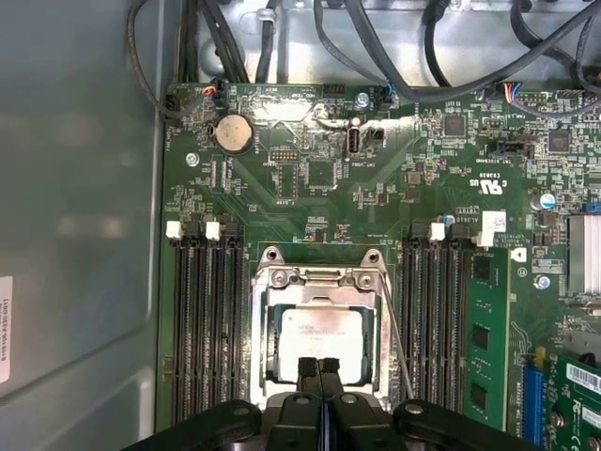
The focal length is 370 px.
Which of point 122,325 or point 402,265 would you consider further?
point 402,265

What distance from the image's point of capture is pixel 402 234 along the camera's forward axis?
205 mm

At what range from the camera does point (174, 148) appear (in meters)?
0.21

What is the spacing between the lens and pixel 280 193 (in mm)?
207

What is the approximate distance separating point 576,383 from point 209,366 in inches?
7.04

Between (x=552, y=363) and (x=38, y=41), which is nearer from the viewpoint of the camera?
(x=38, y=41)

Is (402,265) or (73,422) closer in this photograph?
(73,422)

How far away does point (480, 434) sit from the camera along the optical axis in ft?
0.31

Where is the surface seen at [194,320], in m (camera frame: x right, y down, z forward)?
(-0.057, 0.050, 0.205)

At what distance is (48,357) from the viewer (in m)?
0.12

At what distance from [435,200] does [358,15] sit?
0.10 metres

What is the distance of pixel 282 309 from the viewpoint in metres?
0.20

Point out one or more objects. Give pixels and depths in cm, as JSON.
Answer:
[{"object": "cpu cover", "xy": [319, 278], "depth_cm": 20.0}, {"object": "case wall", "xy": [76, 236], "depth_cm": 13.6}]

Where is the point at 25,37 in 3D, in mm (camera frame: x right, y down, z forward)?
(-80, -56, 108)

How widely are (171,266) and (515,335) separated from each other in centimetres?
19.3

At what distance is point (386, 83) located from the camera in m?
0.20

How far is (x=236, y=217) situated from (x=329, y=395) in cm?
11.5

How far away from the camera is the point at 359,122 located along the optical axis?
0.20 metres
